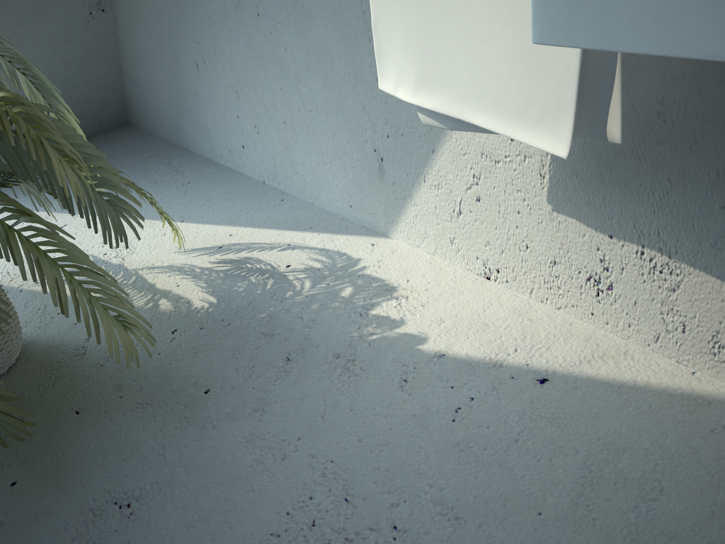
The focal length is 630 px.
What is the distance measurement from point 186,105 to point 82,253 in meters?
1.34

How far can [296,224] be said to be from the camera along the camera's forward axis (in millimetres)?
1871

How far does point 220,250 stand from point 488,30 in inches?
45.0

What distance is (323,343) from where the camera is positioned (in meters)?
1.38

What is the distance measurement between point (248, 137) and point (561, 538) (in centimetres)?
160

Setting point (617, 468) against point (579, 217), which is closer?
point (617, 468)

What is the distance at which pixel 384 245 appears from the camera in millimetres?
1686

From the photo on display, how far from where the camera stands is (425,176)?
4.85 ft

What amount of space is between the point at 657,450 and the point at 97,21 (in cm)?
245

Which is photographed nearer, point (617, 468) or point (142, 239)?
point (617, 468)

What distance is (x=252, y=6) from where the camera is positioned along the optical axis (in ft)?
5.59

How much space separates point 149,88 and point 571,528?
7.69 feet

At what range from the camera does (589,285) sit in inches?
48.8

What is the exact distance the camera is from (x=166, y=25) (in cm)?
218

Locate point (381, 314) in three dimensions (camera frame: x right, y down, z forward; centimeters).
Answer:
(4, 10, 144)

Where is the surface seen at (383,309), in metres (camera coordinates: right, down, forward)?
(0.05, 0.09, 1.45)

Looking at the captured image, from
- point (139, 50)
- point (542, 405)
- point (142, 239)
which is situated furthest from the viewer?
point (139, 50)

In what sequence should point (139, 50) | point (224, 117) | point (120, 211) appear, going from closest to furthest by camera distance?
point (120, 211)
point (224, 117)
point (139, 50)

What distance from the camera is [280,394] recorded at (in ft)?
4.17

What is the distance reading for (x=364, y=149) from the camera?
1.61m

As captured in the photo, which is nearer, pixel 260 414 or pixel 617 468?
pixel 617 468

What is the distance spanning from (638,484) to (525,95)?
0.61 meters

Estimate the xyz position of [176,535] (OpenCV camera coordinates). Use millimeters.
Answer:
(-306, 432, 1032)
